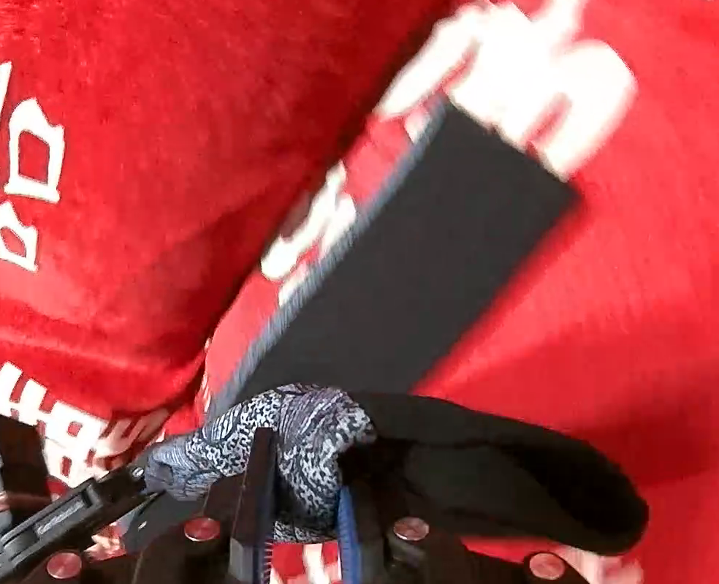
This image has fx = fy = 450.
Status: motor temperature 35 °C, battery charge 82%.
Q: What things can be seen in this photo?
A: There is red fabric with white lettering, a dark flat rectangular object, a patterned grey and black cloth item, and the gripper's jaws.
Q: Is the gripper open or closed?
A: Partly open, around the patterned cloth
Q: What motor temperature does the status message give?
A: 35 °C
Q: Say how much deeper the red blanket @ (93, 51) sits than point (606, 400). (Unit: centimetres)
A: 7.5
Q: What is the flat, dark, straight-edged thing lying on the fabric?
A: It is a long, dark grey or black rectangular object, but exactly what it is isn't clear.
